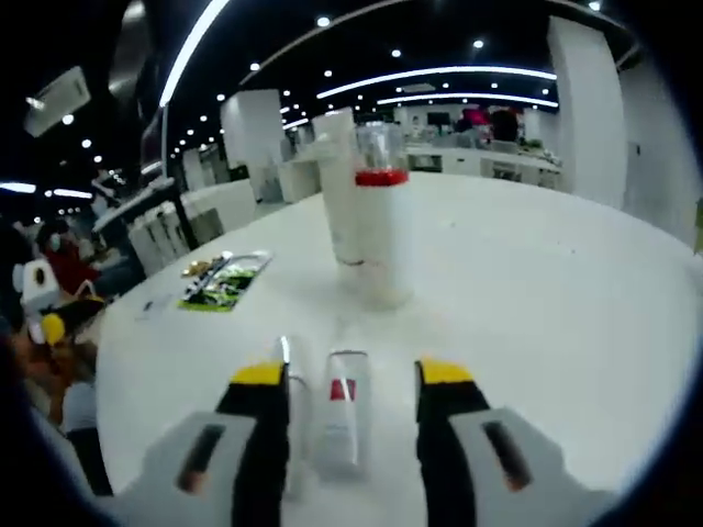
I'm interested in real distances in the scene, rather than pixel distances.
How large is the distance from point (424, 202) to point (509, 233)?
0.774ft

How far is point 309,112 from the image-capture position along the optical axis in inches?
184.36

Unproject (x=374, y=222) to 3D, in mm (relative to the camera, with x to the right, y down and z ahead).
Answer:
(17, -32, 182)

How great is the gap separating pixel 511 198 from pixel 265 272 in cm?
63.5

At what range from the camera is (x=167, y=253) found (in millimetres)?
1295

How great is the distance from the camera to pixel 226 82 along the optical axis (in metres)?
2.809

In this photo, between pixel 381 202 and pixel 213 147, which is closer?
pixel 381 202

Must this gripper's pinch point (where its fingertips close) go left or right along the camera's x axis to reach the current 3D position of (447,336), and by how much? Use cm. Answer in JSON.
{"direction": "right", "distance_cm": 7.1}

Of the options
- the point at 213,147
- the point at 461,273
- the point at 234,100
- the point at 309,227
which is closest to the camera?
the point at 461,273

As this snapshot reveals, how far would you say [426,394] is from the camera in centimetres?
7.7

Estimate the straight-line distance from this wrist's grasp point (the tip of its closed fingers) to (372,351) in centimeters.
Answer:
5.7

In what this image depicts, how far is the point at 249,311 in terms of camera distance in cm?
24.8

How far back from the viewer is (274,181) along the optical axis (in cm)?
384.7

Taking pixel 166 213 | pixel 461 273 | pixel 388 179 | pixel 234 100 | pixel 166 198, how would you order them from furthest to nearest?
pixel 234 100 > pixel 166 213 > pixel 166 198 > pixel 461 273 > pixel 388 179

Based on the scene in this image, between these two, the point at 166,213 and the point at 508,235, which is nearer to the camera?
the point at 508,235

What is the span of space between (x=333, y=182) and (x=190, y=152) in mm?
5771

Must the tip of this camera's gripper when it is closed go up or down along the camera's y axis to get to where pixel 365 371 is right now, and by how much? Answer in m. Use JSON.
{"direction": "down", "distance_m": 0.029}

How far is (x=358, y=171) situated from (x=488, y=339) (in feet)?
0.592

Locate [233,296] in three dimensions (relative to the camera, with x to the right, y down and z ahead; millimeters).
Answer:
(-158, 46, 274)

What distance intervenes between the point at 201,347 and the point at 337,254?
0.183 meters

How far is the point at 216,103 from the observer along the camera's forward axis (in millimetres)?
3361

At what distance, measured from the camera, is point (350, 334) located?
20.2 centimetres

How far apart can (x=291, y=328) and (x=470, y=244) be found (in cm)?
27.7

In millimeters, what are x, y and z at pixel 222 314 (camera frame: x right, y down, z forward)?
(-161, 65, 246)

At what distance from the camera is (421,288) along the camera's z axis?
246mm

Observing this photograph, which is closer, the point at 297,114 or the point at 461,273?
the point at 461,273

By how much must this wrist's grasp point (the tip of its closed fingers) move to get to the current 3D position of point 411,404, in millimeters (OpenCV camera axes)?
(29, 43, 5)
